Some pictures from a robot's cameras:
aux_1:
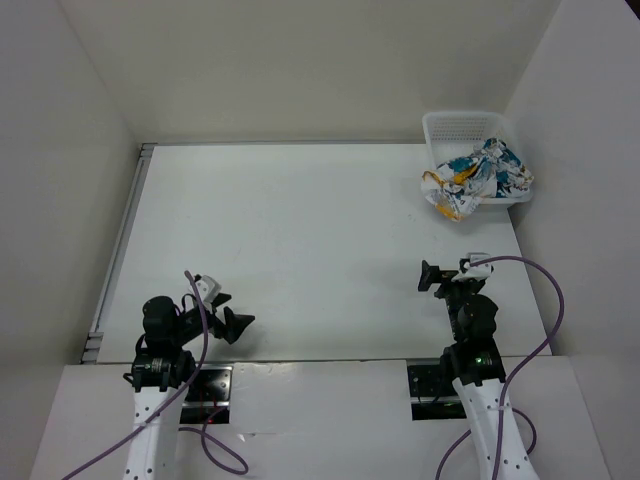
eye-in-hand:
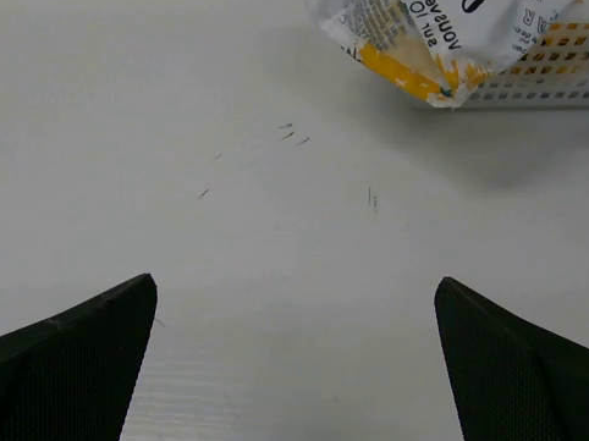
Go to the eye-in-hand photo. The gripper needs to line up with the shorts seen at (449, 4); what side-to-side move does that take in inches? 3.1 inches to the right.
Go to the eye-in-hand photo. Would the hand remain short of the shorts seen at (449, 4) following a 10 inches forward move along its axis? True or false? False.
